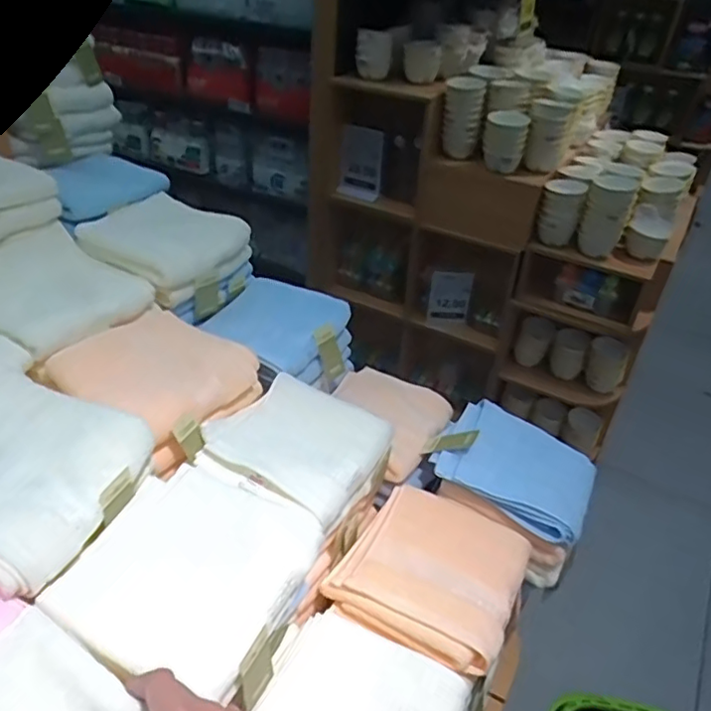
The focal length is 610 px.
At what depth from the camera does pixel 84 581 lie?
545 millimetres

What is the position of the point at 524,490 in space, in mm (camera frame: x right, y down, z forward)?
(210, 167, 753)

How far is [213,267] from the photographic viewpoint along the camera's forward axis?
0.876 m

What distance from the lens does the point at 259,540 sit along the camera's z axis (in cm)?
59.4

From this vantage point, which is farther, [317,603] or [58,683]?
[317,603]

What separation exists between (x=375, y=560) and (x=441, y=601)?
90 millimetres

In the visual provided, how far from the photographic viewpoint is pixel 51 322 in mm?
730

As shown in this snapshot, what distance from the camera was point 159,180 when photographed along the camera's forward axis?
38.01 inches

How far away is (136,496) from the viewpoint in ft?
1.990

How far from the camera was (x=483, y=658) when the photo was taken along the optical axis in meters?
0.597

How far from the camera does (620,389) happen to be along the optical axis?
6.954 feet

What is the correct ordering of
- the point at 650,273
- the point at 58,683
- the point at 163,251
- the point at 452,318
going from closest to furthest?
the point at 58,683 → the point at 163,251 → the point at 650,273 → the point at 452,318

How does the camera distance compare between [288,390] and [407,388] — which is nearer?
[288,390]

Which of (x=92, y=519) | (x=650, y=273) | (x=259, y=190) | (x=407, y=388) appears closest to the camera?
(x=92, y=519)

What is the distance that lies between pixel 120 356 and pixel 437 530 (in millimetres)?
422

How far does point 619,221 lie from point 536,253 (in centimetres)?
26.0

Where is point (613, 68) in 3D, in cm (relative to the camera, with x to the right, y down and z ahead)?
(105.9, -118.1, 249.3)

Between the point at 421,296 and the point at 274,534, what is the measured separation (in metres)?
1.749

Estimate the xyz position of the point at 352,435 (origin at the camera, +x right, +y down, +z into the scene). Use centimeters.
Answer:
(-0.4, 9.4, 71.1)

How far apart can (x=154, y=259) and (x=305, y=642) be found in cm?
51.6

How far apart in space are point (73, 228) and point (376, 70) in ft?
4.681

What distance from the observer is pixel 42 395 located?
0.617 metres

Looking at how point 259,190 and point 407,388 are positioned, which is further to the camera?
point 259,190
